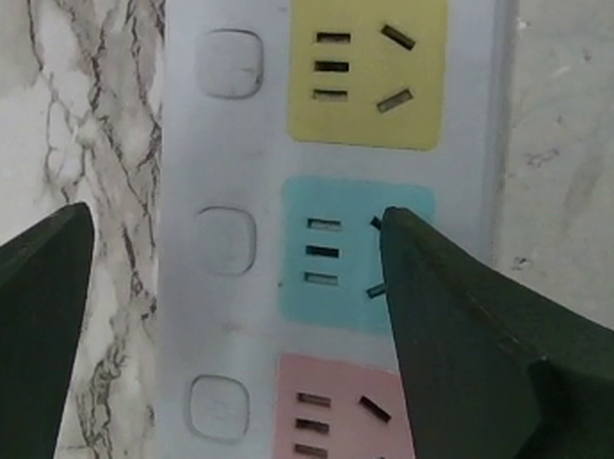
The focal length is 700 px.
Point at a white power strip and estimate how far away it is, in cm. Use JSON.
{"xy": [339, 146], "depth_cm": 15.8}
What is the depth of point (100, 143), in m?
0.209
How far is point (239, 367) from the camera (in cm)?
17.0
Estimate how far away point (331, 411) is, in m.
0.165
